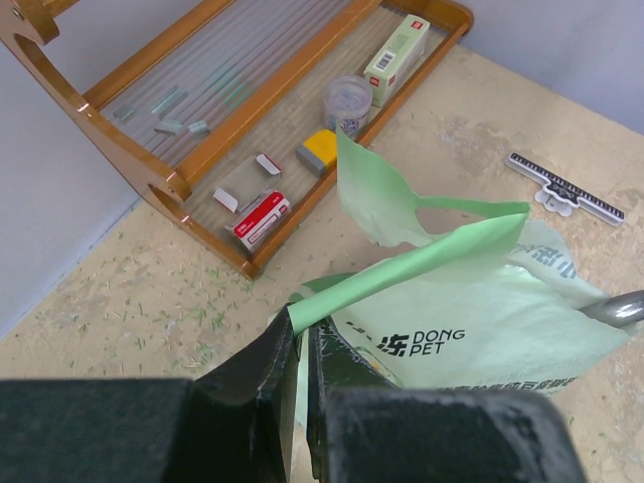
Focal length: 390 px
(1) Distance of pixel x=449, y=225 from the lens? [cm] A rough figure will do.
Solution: It's roughly 47 cm from the lens.
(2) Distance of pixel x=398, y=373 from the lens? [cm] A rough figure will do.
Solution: It's roughly 19 cm from the lens.
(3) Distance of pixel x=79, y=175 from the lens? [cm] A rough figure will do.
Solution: It's roughly 41 cm from the lens.
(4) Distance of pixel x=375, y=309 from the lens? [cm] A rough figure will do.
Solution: It's roughly 17 cm from the lens.
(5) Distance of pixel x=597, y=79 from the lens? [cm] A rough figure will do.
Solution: It's roughly 51 cm from the lens.
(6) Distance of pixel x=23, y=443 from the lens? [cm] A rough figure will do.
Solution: It's roughly 3 cm from the lens.
